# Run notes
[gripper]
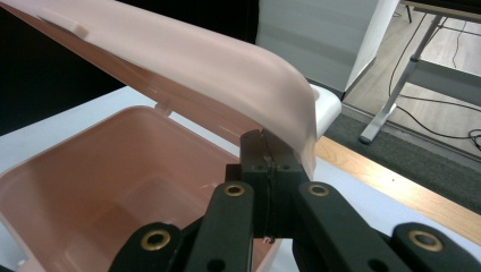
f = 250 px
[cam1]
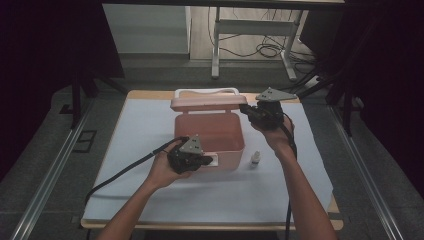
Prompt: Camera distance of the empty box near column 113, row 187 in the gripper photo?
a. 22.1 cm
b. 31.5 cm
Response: b. 31.5 cm

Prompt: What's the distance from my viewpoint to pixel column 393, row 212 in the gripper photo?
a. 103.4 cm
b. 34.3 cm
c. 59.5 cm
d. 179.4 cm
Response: b. 34.3 cm

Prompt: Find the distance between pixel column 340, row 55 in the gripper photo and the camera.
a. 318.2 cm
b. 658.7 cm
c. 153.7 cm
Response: c. 153.7 cm

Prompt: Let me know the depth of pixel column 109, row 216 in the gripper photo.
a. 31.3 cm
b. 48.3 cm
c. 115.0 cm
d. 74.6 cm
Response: a. 31.3 cm

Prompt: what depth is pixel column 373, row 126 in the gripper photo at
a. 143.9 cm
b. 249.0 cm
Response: a. 143.9 cm

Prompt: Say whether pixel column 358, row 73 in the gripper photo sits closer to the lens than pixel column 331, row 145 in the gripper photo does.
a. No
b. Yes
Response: a. No

